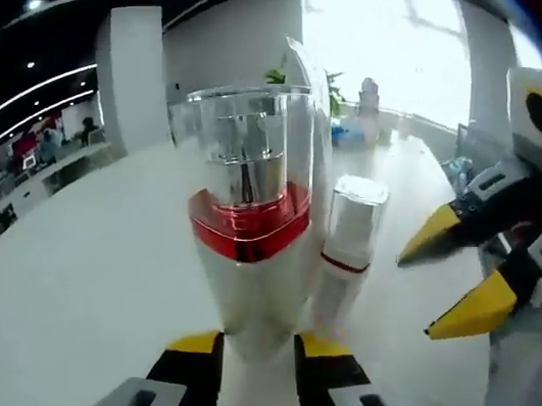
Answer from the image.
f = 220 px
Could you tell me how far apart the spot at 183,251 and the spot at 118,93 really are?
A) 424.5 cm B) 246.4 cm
B)
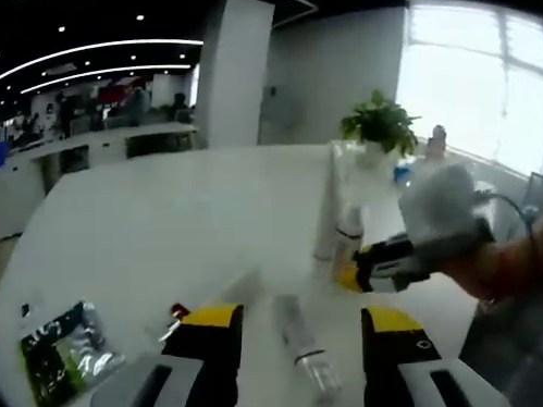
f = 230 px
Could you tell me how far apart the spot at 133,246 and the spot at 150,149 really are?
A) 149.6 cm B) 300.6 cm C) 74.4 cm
B)
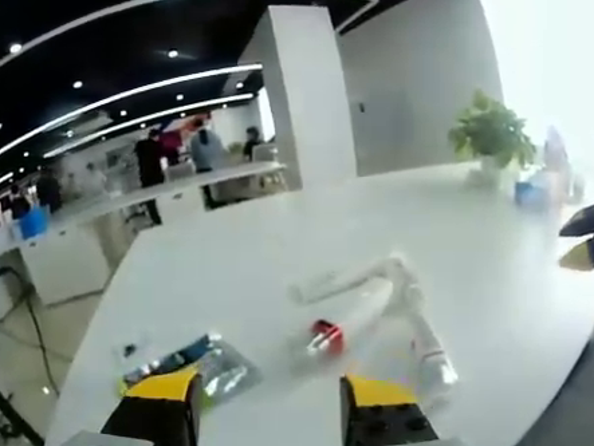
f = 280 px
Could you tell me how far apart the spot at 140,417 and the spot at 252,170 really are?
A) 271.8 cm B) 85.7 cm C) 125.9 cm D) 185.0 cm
A)
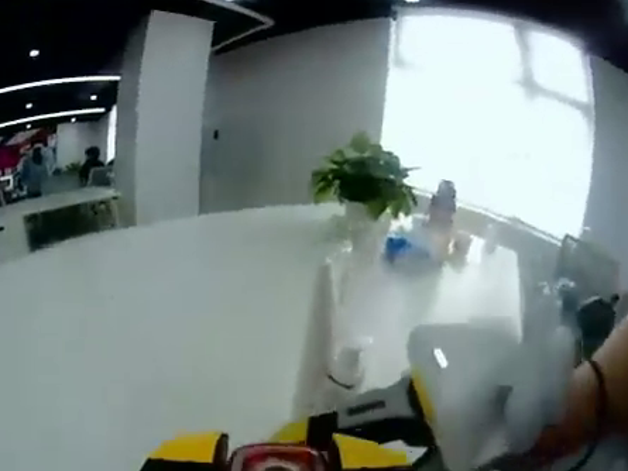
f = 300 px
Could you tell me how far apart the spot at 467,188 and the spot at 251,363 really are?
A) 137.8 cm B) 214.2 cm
B)
